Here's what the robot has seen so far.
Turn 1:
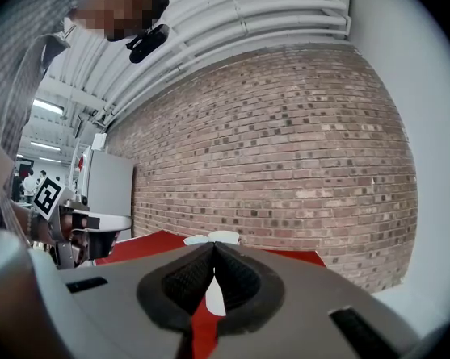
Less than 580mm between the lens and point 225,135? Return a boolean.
false
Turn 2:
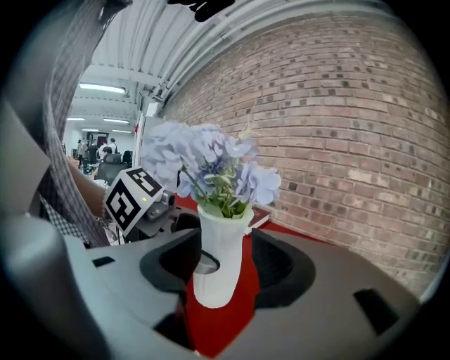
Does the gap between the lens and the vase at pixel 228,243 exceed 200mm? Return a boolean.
false
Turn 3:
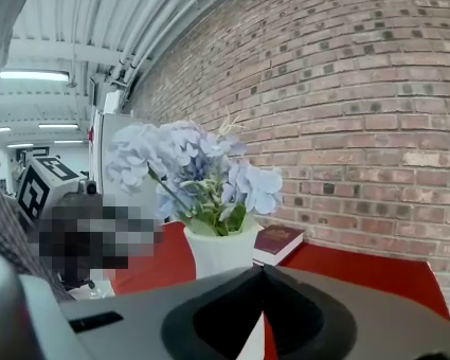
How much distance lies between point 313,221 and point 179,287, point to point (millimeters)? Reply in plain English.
I get 606mm.
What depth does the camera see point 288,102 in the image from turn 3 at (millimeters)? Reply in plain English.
Around 597mm.
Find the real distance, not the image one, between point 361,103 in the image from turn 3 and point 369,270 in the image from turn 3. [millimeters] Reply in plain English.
It's about 552mm.
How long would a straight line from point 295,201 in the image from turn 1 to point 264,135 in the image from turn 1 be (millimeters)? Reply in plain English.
Roughly 469mm in a straight line.
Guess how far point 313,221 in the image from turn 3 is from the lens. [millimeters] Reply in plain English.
Depth: 541mm.
